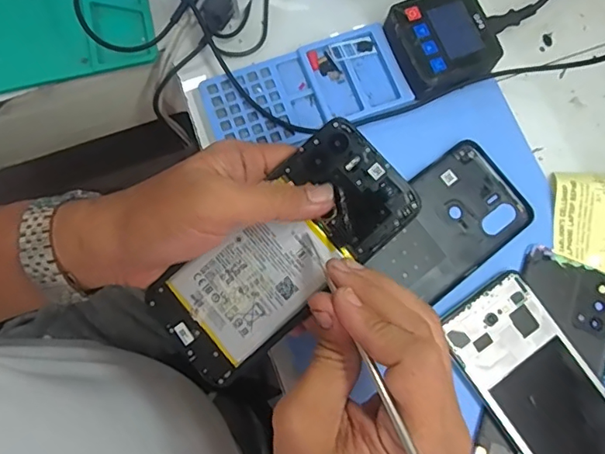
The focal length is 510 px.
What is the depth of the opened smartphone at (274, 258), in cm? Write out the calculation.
Opposite edges: (179, 345), (385, 158)
Actual size parallel to the image plane ≈ 16.0 cm
Size in the image = √((385 − 179)² + (345 − 158)²) = 278 px
Depth = focal length × actual size ÷ size in the image = 510 × 16.0 ÷ 278 = 29.4 cm
